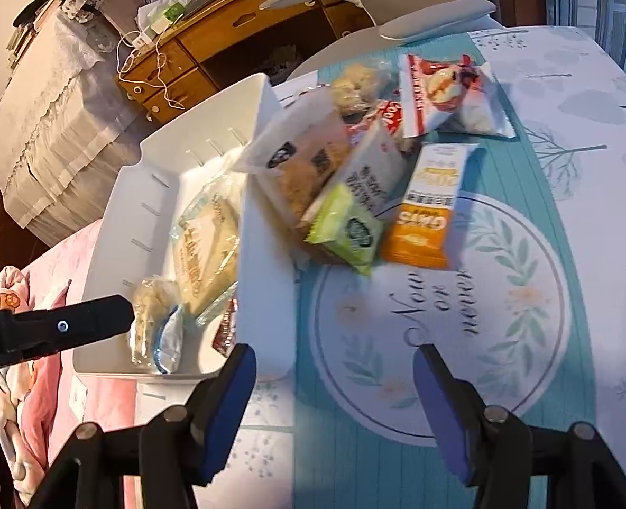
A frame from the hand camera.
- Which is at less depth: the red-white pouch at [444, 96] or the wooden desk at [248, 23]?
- That's the red-white pouch.
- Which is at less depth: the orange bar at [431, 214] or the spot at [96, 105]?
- That's the orange bar at [431, 214].
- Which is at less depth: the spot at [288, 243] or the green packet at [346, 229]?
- That's the green packet at [346, 229].
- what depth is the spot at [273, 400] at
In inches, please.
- It's about 10 in away.
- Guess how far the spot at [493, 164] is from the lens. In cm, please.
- About 25 cm.
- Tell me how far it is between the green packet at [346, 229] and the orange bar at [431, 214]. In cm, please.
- Roughly 7 cm.
